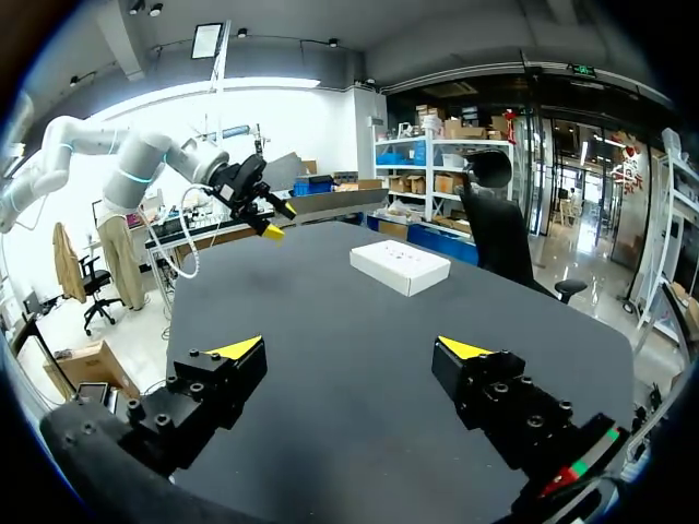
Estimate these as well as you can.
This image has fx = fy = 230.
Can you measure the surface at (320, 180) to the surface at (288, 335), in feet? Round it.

8 ft

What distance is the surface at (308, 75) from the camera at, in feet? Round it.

9 ft

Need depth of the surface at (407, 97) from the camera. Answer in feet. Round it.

11 ft

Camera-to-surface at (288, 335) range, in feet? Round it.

1 ft

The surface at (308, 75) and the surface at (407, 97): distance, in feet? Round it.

6 ft

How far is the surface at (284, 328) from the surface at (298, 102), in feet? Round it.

13 ft

